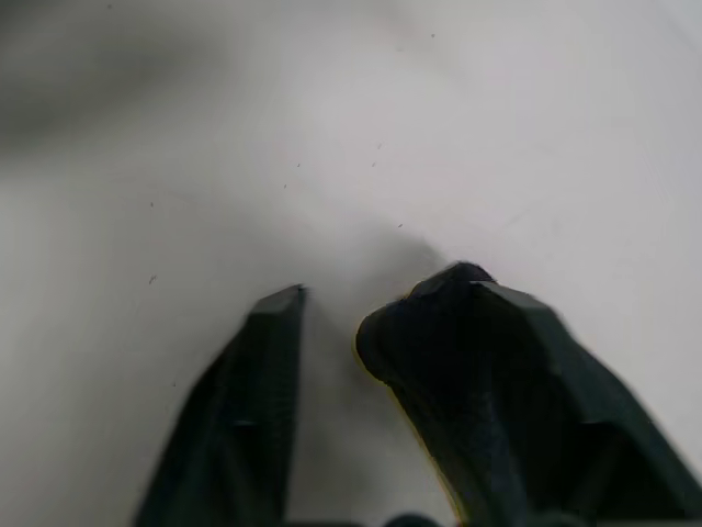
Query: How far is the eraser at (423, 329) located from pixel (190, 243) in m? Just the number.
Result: 0.057
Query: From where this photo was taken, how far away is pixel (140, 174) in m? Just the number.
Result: 0.100
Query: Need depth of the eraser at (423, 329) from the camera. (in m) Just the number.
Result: 0.094
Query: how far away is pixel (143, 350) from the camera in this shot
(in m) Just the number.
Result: 0.088
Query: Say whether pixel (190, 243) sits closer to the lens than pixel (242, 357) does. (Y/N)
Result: N
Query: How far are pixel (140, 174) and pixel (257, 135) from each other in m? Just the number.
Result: 0.031
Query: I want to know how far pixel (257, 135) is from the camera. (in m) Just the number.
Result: 0.115
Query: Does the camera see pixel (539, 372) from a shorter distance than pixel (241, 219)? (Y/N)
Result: Y
